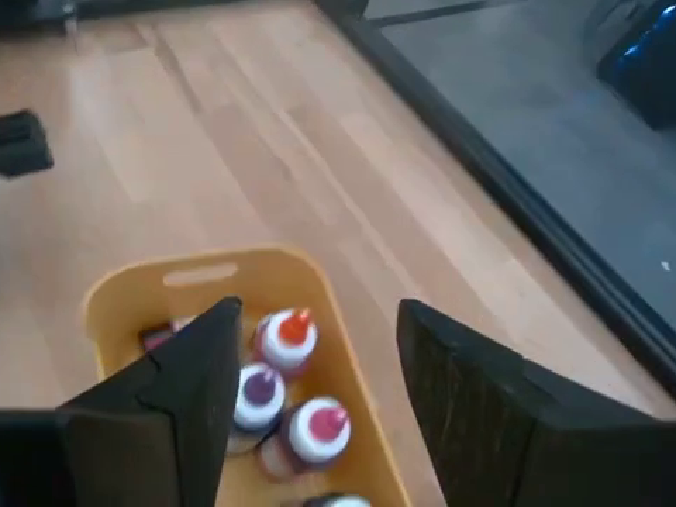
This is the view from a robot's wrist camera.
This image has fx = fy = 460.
**How far ahead of the fingertips, along the gripper's axis, is the shallow orange tray at (159, 290)?**
15.8 cm

**hmm, the shallow orange tray at (159, 290)... left of my hand or right?**
left

**how far is the white cap at (316, 449) off the gripper line vertically in the hand cam**
10.5 cm down

**Is the white cap at (316, 449) still farther away than 15 cm along the line the tool tip is pointing? Reply YES or NO.**
NO

